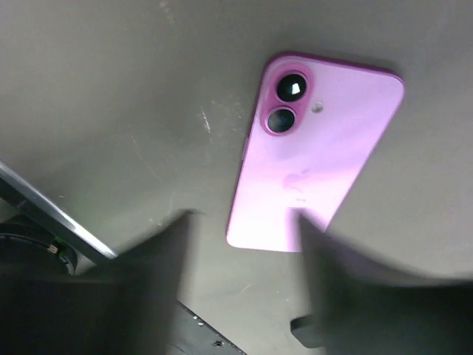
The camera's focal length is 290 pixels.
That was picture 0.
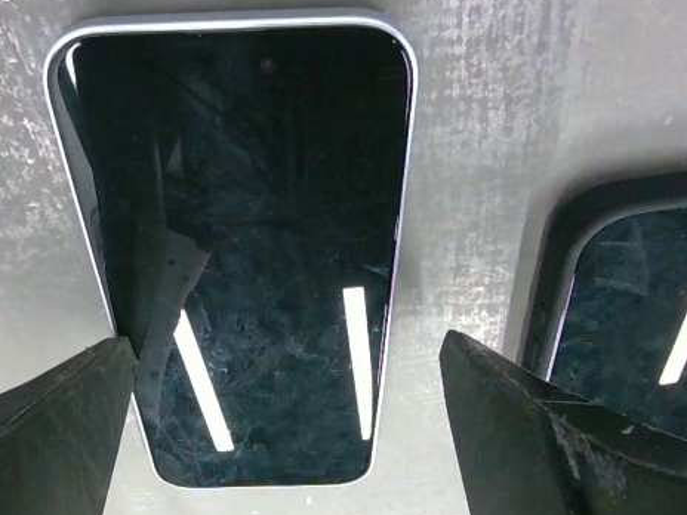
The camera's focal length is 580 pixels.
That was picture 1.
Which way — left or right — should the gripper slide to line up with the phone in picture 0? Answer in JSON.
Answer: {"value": "right"}
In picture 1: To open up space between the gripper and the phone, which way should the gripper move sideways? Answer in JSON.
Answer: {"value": "right"}
